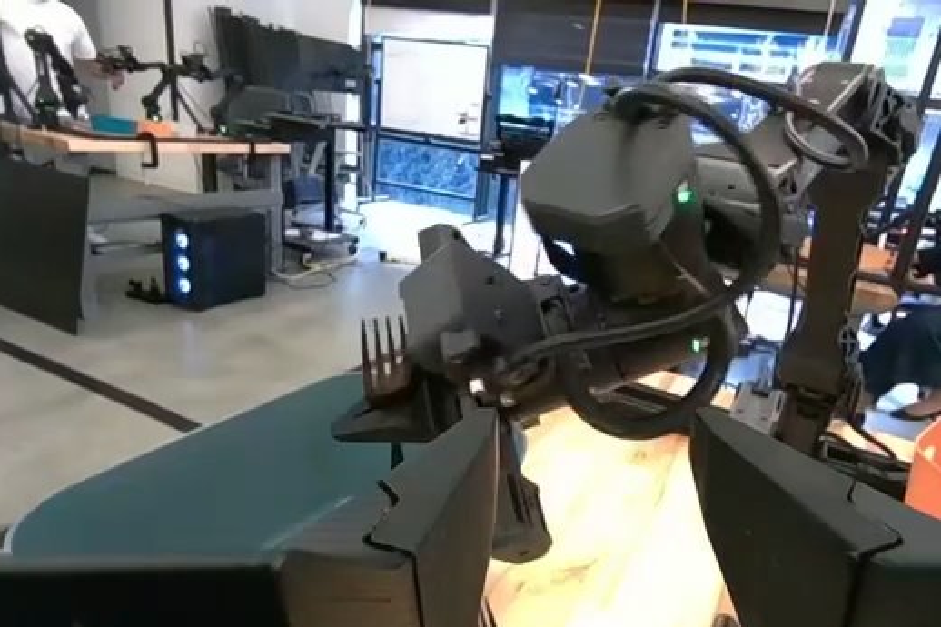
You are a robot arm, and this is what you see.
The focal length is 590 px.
Looking down the gripper's axis, the fingertips are behind the dark fork by 18.4 centimeters.
The lateral offset of the dark fork from the gripper fingertips is 9.3 centimeters to the left.
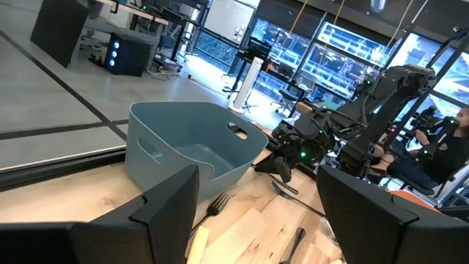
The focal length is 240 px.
Looking down the gripper's axis, the fingertips are behind the dark fork at x=217, y=205 by 26.8 centimeters.
The lateral offset of the dark fork at x=217, y=205 from the gripper fingertips is 4.7 centimeters to the left.
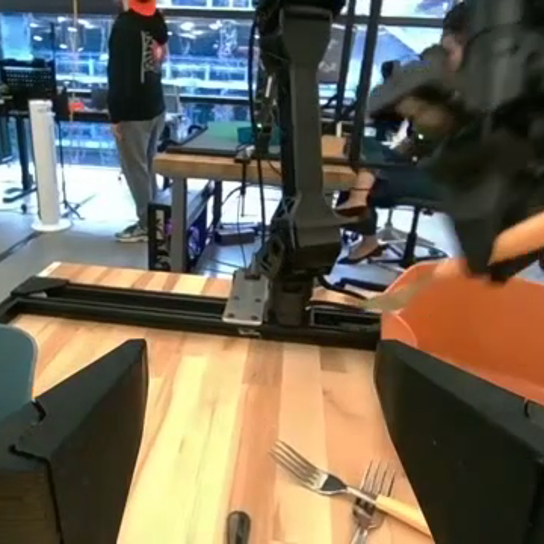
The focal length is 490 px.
Looking down the gripper's axis, the fingertips are behind the silver fork at x=322, y=482 by 22.0 centimeters.
The lateral offset of the silver fork at x=322, y=482 from the gripper fingertips is 7.4 centimeters to the right.
